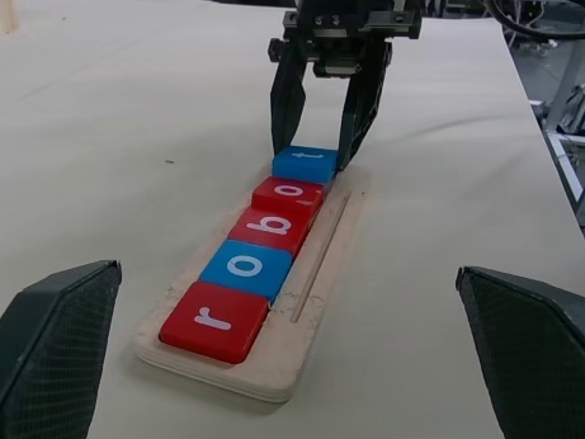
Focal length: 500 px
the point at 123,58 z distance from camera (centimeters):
48.9
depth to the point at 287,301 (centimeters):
19.3
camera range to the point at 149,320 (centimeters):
18.0
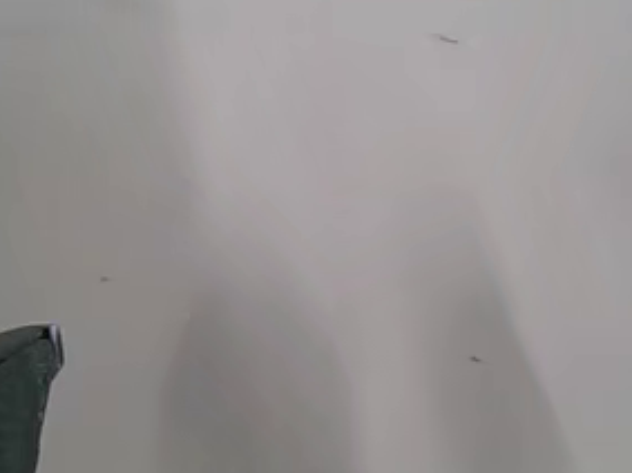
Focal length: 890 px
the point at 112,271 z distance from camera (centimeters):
15.1
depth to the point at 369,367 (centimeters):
14.5
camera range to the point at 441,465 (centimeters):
13.6
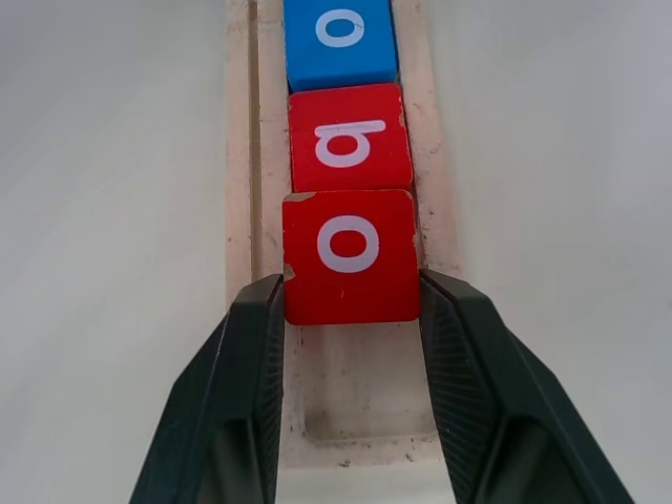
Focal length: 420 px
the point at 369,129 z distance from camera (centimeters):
10.8
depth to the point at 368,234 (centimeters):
9.5
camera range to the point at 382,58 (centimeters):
11.1
